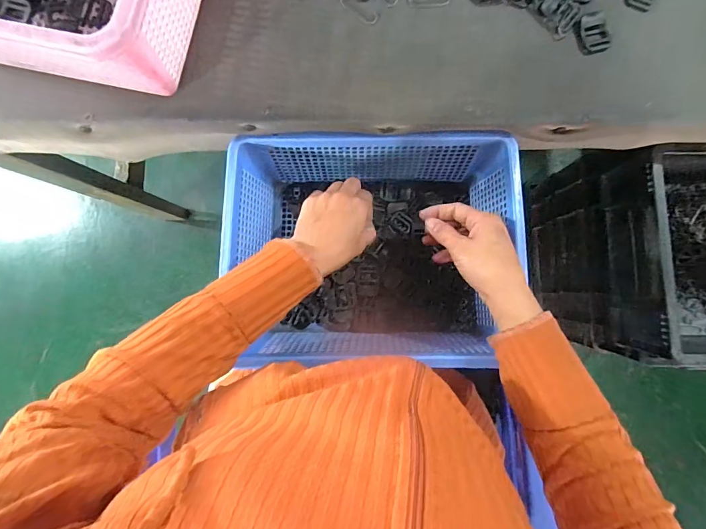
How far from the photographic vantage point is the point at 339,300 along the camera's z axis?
462 mm

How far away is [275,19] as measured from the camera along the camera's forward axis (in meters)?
0.37

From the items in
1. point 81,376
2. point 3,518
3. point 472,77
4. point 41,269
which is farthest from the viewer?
point 41,269

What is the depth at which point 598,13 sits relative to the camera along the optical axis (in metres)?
0.36

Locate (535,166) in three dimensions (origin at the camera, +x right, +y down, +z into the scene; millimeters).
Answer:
(521, -283, 1054)

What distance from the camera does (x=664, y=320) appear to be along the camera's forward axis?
425 millimetres

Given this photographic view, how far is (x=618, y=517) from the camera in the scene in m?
0.28

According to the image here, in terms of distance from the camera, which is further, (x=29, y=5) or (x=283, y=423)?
(x=29, y=5)

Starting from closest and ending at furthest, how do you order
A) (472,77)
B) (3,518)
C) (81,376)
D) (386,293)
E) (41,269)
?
(3,518)
(81,376)
(472,77)
(386,293)
(41,269)

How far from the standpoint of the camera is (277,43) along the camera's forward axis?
0.37 metres

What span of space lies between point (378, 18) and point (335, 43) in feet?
0.17

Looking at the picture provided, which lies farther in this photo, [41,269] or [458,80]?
[41,269]

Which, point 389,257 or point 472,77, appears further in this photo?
point 389,257

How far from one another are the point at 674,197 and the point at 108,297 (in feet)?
4.27

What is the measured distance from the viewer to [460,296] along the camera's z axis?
0.47 meters

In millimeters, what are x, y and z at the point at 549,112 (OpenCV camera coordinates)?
(201, -157, 373)

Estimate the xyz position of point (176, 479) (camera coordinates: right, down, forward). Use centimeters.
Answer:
(-7.8, 9.5, 17.8)

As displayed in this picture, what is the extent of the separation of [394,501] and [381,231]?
329mm

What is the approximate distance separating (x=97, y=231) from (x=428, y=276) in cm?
100.9

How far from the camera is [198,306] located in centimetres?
31.8

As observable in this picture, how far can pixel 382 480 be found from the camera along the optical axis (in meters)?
0.19

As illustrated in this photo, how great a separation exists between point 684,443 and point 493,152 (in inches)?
45.40

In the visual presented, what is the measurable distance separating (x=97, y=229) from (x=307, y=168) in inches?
35.16
